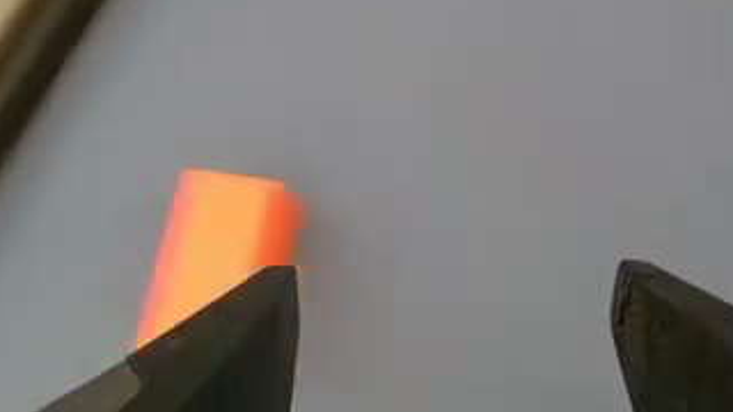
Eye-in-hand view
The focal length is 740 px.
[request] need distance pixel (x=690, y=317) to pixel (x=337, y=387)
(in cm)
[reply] Approximately 16.9 centimeters.
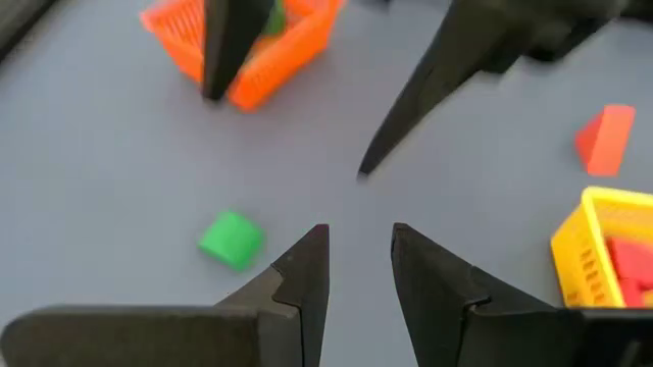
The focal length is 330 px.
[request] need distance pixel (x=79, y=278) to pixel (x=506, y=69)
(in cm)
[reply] Approximately 28.0 centimeters.
